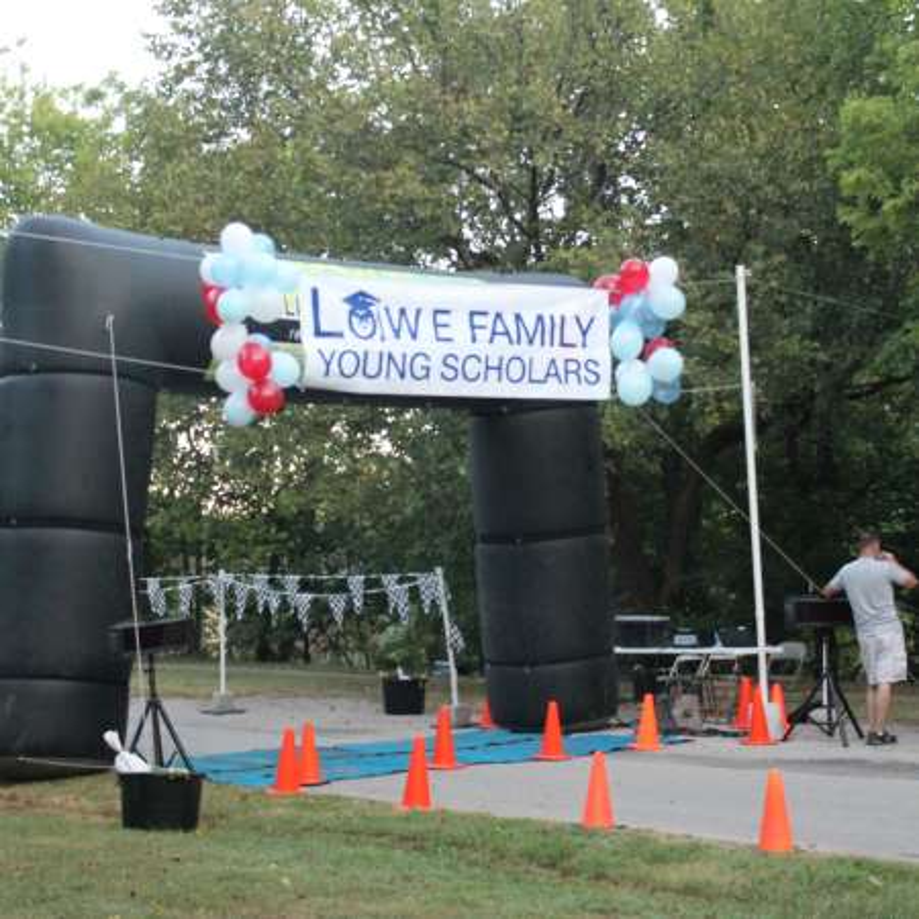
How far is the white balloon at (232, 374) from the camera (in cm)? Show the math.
Edges: (224, 360), (243, 389)
True size ≈ 27.0 cm
Size in the image = sqrt((243 - 224)^2 + (389 - 360)^2) = 35 px
Focal length ≈ 1600 px
Depth = focal length * true size / size in the image = 1600 * 27.0 / 35 = 1234.3 cm
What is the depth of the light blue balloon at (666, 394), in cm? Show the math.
Edges: (652, 392), (681, 392)
True size ≈ 26.1 cm
Size in the image = 681 - 652 = 29 px
Depth = focal length * true size / size in the image = 1600 * 26.1 / 29 = 1440.0 cm
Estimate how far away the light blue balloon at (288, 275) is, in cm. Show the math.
Edges: (285, 261), (285, 294)
True size ≈ 25.1 cm
Size in the image = 294 - 261 = 33 px
Depth = focal length * true size / size in the image = 1600 * 25.1 / 33 = 1217.0 cm
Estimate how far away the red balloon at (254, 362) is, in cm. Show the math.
Edges: (254, 341), (254, 383)
True size ≈ 31.6 cm
Size in the image = 383 - 341 = 42 px
Depth = focal length * true size / size in the image = 1600 * 31.6 / 42 = 1203.8 cm
